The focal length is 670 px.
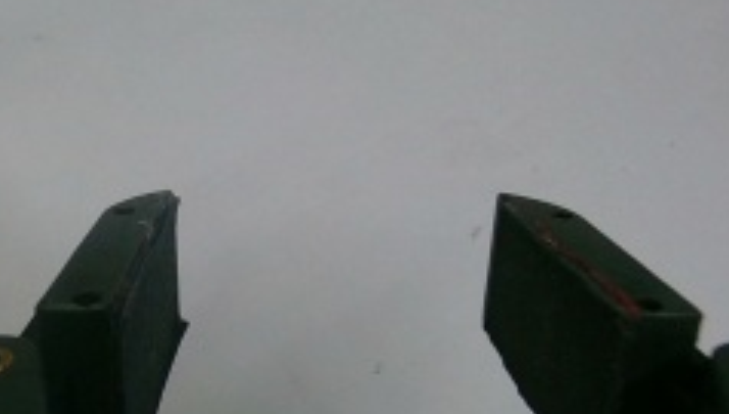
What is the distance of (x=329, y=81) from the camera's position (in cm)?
22.2

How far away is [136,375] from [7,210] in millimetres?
112

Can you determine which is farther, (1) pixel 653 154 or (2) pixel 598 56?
(2) pixel 598 56

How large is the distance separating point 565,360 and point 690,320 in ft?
0.052

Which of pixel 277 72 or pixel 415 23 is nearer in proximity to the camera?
pixel 277 72

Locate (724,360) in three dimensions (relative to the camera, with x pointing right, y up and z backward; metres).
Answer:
(0.036, -0.016, -0.073)

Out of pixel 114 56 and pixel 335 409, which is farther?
pixel 114 56

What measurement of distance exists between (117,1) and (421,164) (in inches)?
4.86

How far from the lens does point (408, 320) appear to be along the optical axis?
169 mm

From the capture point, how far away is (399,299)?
17.3 centimetres

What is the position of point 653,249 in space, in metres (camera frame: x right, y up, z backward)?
(0.081, -0.012, -0.202)

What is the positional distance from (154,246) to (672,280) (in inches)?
6.17

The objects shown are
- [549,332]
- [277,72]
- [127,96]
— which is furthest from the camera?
[277,72]

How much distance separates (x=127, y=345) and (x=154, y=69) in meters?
0.156

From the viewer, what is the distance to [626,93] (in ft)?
0.814

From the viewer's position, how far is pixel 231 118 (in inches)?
7.97

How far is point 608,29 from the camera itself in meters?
0.274

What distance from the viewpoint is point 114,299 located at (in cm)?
7.0

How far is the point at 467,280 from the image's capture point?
18.1 cm

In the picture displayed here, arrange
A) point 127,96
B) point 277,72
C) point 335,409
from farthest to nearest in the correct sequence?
1. point 277,72
2. point 127,96
3. point 335,409

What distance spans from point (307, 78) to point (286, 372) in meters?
0.106

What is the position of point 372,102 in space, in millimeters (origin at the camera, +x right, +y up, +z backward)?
(2, 34, -219)

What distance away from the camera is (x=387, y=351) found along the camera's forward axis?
162mm
